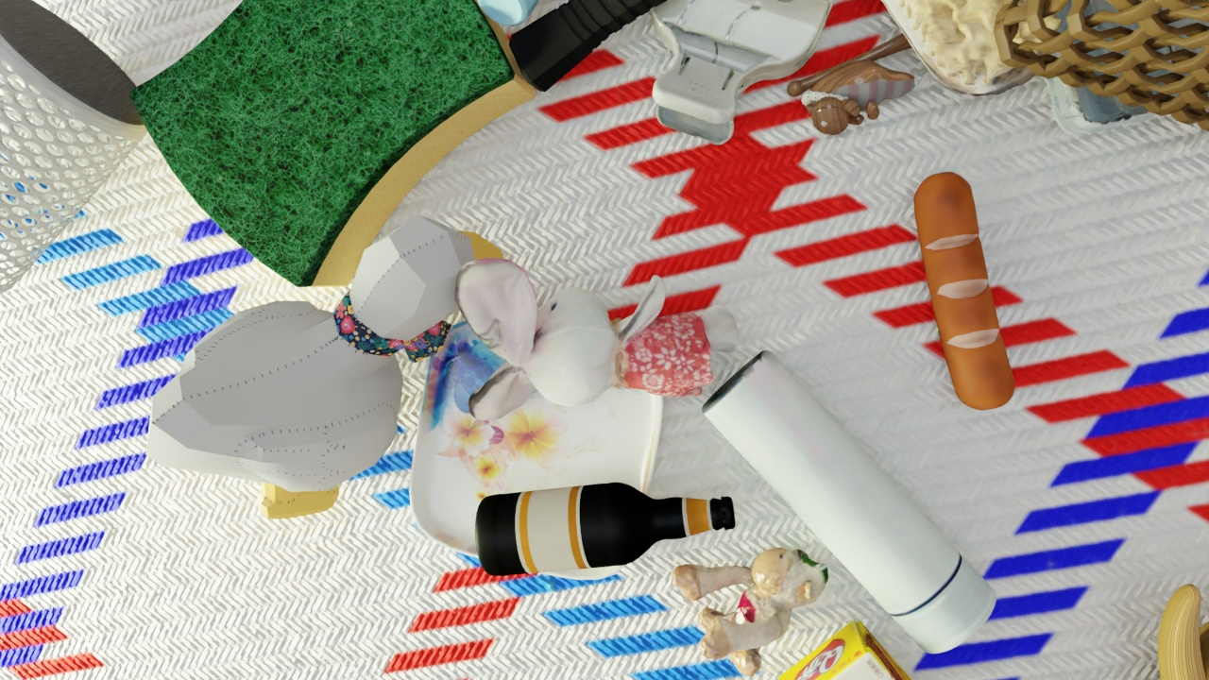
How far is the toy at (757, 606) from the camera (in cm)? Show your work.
Edge pixels: (673, 578), (828, 578)
Real span across the view ≈ 11.0 cm
Apparent span = 828 - 673 = 155 px
Focal length ≈ 870 px
Distance from the camera = focal length · real span / apparent span = 870 · 11.0 / 155 = 61.7 cm
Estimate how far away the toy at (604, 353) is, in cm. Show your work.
Edge pixels: (480, 341), (729, 312)
Real span across the view ≈ 17.2 cm
Apparent span = √((729 - 480)² + (341 - 312)²) = 251 px
Distance from the camera = focal length · real span / apparent span = 870 · 17.2 / 251 = 59.6 cm
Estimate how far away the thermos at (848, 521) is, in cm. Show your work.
Edge pixels: (732, 375), (972, 635)
Real span across the view ≈ 24.8 cm
Apparent span = √((972 - 732)² + (635 - 375)²) = 354 px
Distance from the camera = focal length · real span / apparent span = 870 · 24.8 / 354 = 60.9 cm
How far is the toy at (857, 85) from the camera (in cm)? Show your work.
Edge pixels: (789, 95), (909, 42)
Real span across the view ≈ 9.0 cm
Apparent span = √((909 - 789)² + (95 - 42)²) = 131 px
Distance from the camera = focal length · real span / apparent span = 870 · 9.0 / 131 = 59.8 cm
